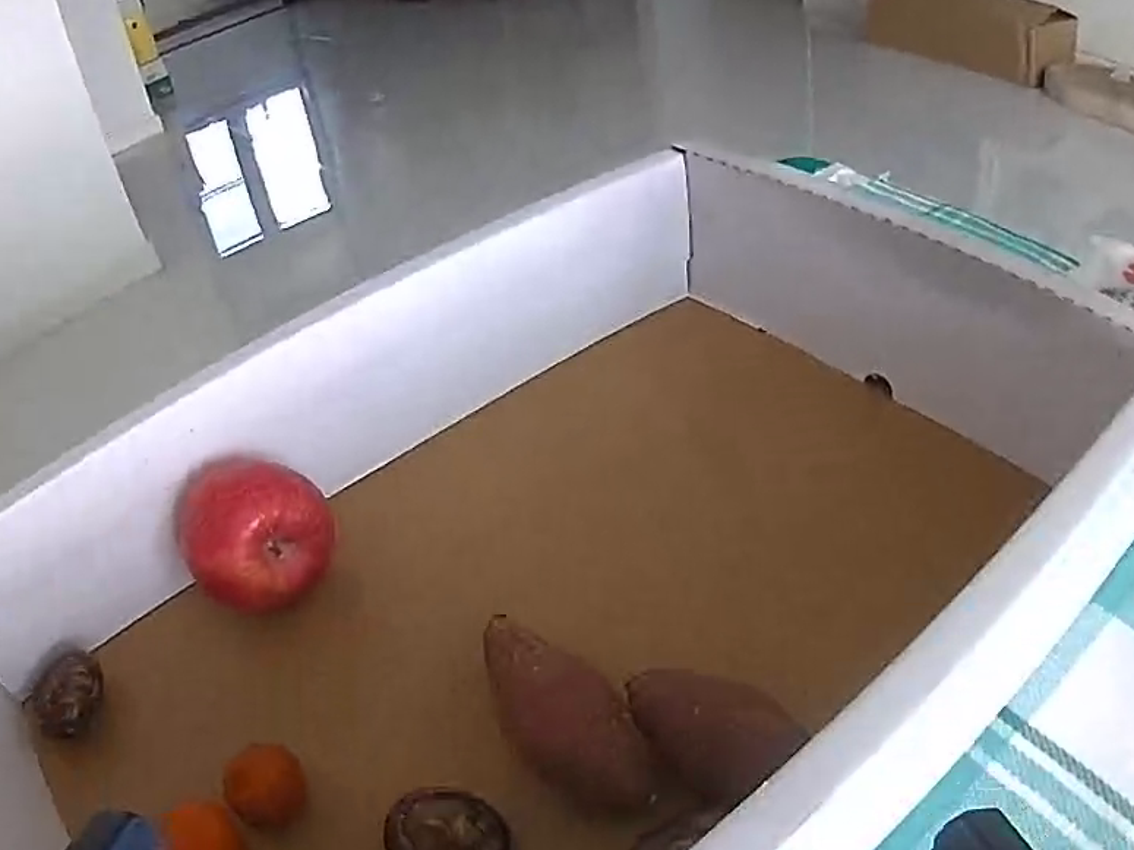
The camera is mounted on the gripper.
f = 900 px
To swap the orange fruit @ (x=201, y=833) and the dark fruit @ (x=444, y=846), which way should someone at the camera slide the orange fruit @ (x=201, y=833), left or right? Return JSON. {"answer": "right"}
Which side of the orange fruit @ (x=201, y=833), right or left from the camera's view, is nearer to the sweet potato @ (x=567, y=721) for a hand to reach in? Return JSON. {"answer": "right"}
